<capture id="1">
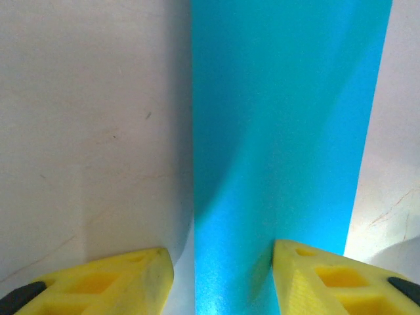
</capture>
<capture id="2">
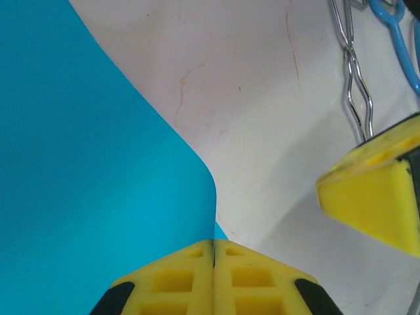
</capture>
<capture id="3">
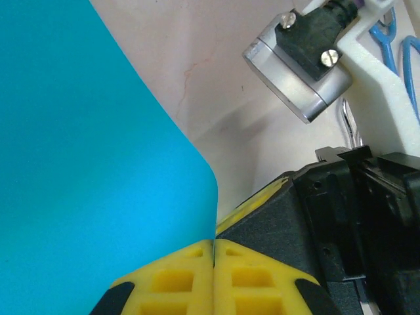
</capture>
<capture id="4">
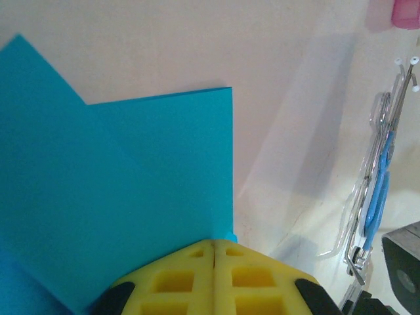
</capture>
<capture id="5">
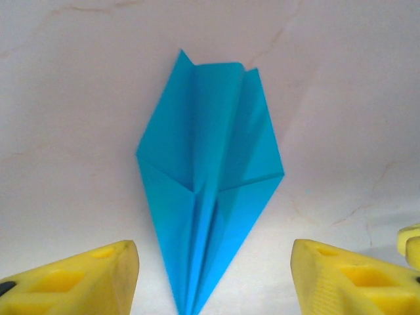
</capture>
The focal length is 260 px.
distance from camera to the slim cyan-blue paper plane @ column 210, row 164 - 0.197 meters.
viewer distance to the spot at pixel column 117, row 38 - 0.207 meters.
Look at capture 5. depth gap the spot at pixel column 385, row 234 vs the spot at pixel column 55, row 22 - 0.047 meters.
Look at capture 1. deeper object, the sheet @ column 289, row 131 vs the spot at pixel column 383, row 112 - The spot at pixel column 383, row 112.
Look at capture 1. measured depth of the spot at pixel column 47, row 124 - 0.064 meters.
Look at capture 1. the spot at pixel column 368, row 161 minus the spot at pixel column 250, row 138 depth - 0.042 meters.
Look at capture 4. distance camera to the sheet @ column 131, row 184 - 0.065 meters.
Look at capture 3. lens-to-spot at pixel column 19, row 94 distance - 0.107 meters.
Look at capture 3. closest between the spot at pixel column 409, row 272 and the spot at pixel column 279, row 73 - The spot at pixel column 409, row 272.
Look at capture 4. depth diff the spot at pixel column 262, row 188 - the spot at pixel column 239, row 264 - 0.050 meters.
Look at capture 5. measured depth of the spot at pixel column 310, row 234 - 0.228 meters.
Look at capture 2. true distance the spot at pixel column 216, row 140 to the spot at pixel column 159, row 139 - 0.037 meters.
